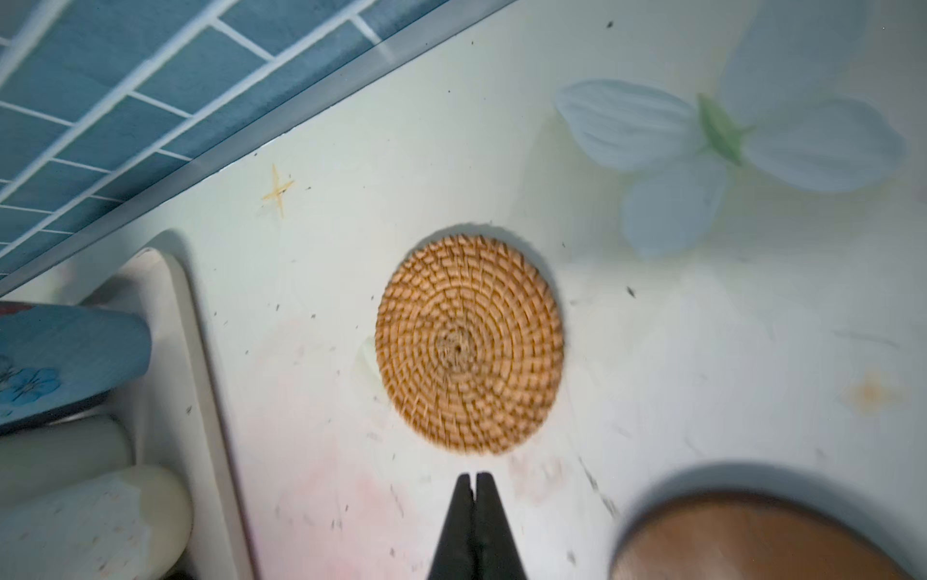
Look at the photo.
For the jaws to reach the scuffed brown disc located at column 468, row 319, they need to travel 0.0cm to the right, 0.3cm up and 8.7cm forward.
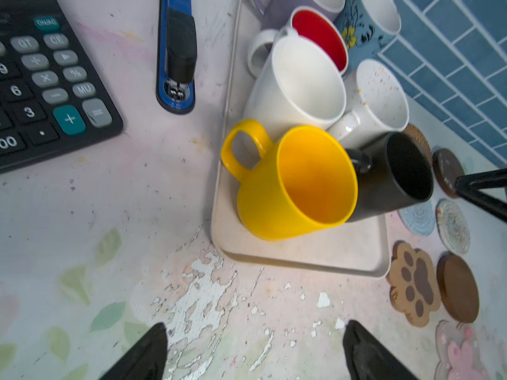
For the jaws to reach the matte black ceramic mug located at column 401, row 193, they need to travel 15.3cm to the right, 0.2cm up and 13.9cm forward.
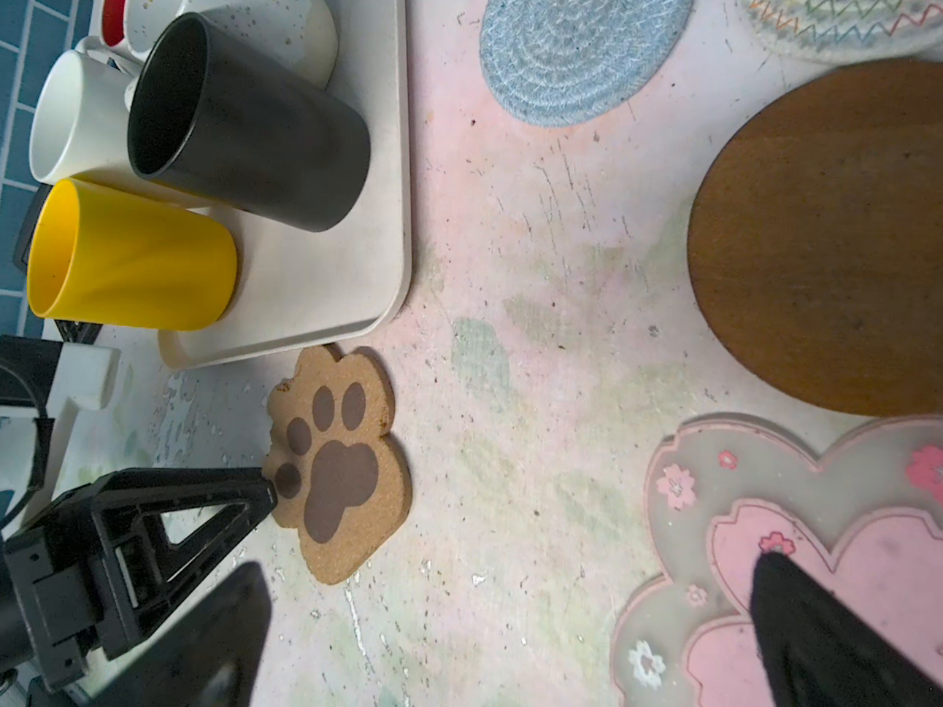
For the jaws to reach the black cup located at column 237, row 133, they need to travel 12.5cm to the left, 4.8cm up and 18.4cm forward.
